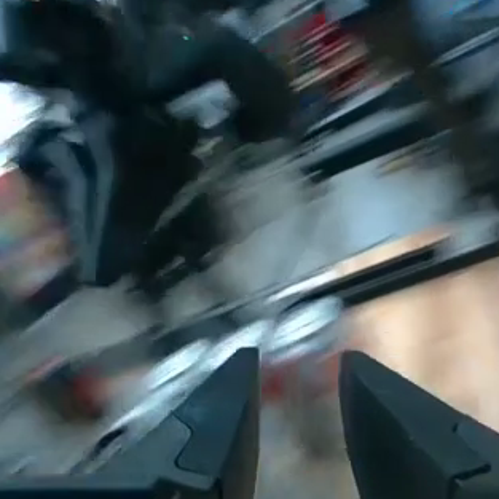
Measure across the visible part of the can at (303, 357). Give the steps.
Physical size: about 12.7 cm
Endpoints: (302, 443), (304, 305)
Size in pixels = sqrt((304 - 302)^2 + (443 - 305)^2) = 138 px
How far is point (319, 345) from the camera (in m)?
0.41
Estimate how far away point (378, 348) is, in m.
0.65
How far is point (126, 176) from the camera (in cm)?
23.2
